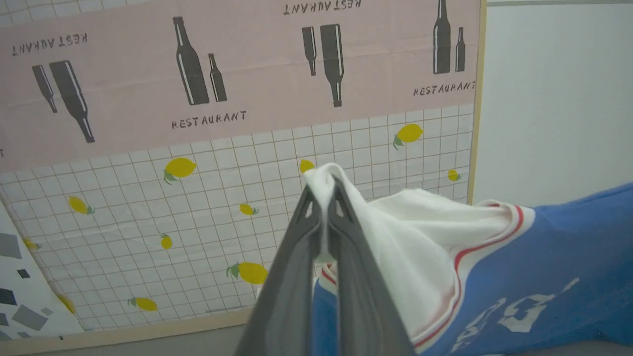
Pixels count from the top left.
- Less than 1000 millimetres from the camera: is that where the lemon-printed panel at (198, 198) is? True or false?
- true
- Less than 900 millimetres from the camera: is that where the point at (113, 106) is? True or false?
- true
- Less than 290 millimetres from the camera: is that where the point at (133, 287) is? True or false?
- false
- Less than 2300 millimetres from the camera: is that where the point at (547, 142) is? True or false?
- true
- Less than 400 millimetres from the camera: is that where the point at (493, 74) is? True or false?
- false
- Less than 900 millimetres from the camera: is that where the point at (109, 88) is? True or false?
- true
